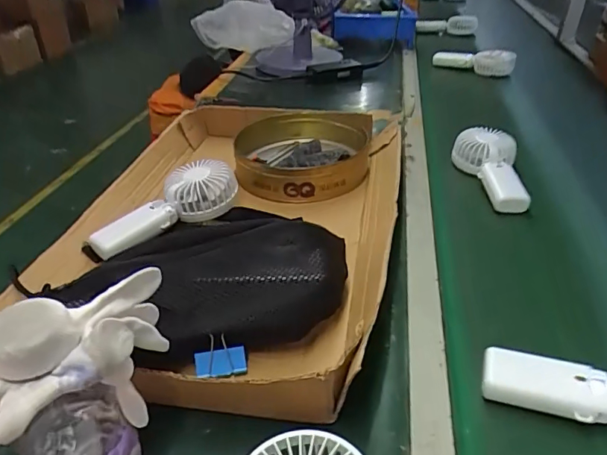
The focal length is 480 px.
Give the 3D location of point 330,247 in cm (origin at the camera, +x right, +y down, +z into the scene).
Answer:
(2.6, 1.9, 45.4)

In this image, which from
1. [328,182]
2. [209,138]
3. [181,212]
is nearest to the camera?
[181,212]

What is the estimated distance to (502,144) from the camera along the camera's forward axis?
0.696m

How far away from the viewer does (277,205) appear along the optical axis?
618mm

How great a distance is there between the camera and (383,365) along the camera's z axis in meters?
0.403

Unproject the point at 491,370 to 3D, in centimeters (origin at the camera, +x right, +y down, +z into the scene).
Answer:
(15.3, 11.7, 38.9)

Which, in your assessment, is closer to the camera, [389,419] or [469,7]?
[389,419]

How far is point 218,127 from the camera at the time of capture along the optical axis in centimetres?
74.7

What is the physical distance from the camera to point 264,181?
60.9cm

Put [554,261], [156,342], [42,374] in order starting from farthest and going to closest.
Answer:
[554,261] → [156,342] → [42,374]

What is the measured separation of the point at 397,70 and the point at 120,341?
3.538 feet

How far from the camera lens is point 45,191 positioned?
1.888m

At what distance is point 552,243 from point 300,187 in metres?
0.361

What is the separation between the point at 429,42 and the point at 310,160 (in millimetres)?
1027

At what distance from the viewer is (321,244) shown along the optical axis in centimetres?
45.2

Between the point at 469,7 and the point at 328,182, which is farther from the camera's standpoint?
the point at 469,7

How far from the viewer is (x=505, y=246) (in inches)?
24.78

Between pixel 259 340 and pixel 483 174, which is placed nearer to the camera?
pixel 259 340

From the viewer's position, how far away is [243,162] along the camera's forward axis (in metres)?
0.619

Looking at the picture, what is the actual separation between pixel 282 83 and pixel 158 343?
2.436ft

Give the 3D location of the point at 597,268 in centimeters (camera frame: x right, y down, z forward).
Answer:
(44.6, 6.3, 72.3)

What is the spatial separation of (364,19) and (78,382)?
1112 millimetres

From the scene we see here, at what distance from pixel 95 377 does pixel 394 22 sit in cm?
121.2
